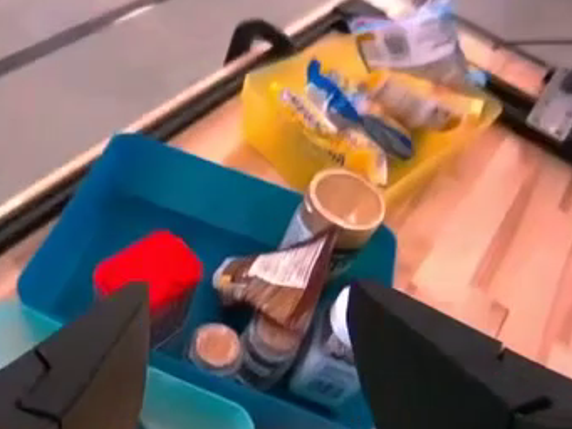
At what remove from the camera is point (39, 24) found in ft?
6.502

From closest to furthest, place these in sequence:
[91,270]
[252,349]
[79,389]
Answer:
[79,389], [252,349], [91,270]

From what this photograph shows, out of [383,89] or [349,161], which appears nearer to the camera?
[349,161]

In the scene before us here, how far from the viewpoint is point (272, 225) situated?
19.34 inches

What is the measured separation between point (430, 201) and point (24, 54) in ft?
5.745

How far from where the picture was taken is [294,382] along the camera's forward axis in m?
0.398

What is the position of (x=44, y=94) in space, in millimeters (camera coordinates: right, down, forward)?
(-821, -410, 1743)

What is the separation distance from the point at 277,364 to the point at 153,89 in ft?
5.561

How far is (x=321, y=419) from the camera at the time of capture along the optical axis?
1.140 ft

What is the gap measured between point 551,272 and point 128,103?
1.538 m

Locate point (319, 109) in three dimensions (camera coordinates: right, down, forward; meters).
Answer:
(0.030, -0.099, 0.520)

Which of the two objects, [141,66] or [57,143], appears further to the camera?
[141,66]

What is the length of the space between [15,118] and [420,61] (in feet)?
4.759

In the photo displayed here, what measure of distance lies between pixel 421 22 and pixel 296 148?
202 mm

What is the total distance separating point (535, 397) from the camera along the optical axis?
0.066 meters

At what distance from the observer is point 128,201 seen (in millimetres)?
490

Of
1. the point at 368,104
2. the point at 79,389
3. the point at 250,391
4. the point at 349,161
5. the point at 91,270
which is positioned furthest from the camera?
the point at 368,104

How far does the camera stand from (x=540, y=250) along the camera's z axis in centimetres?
61.6

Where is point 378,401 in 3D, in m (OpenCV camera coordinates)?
(0.015, 0.032, 0.095)

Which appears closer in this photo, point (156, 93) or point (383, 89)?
point (383, 89)

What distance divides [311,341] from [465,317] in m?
0.203

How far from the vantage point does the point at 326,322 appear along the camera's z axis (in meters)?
0.373

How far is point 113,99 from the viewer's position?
1818 mm
